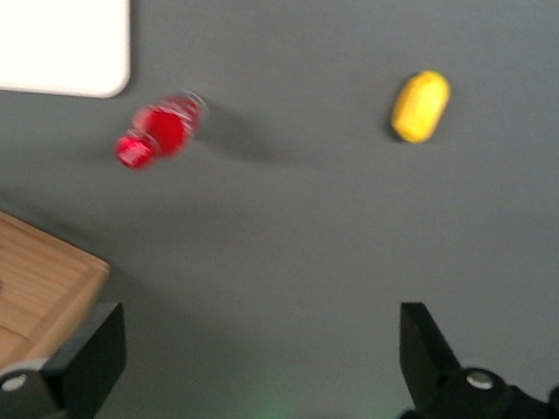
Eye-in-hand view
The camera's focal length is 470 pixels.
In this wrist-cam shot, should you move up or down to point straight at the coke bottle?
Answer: up
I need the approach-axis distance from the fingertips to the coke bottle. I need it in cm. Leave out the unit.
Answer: 27.3
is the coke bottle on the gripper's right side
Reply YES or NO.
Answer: NO
